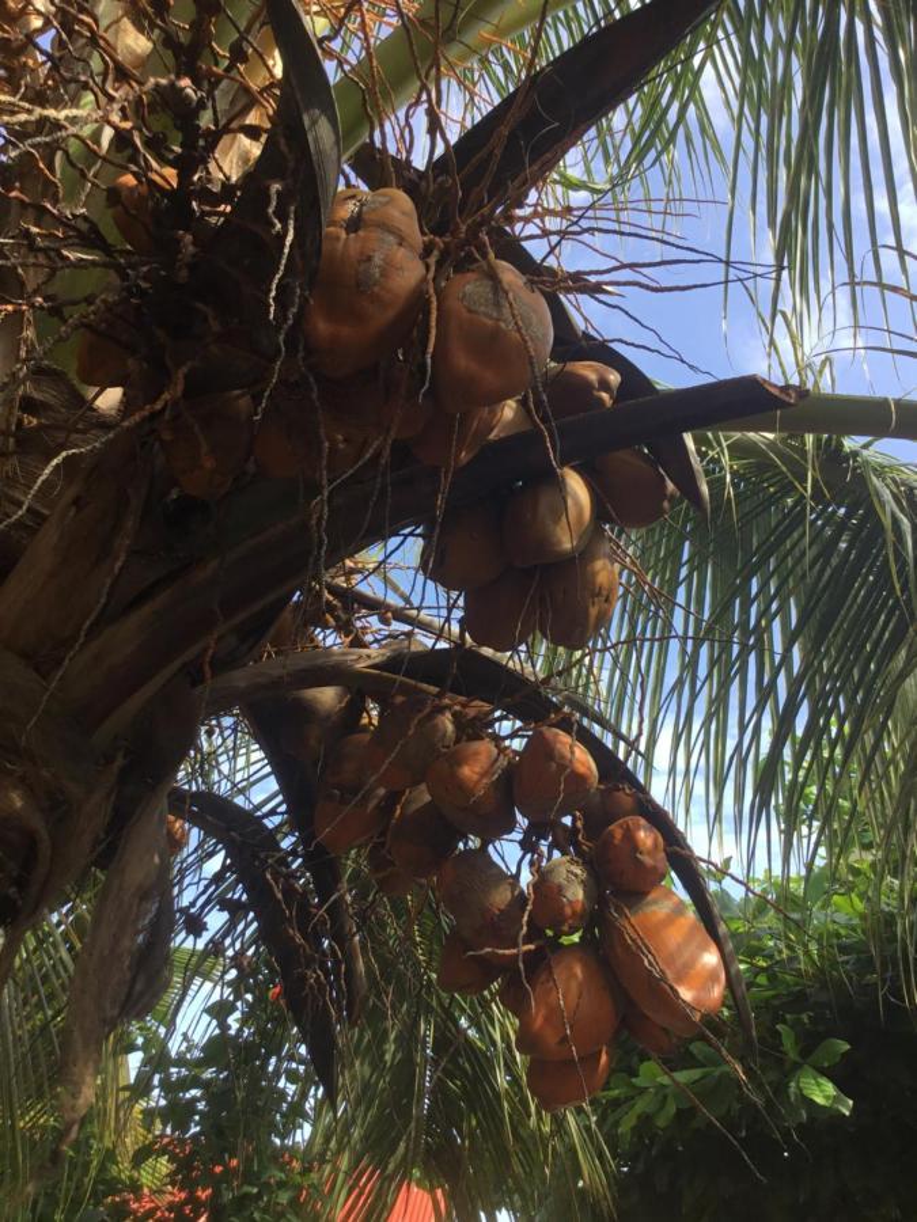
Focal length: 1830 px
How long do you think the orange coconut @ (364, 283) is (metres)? 0.21 m
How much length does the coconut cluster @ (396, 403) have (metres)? 0.70 m
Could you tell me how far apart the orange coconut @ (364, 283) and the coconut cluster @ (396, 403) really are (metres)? 0.14 m
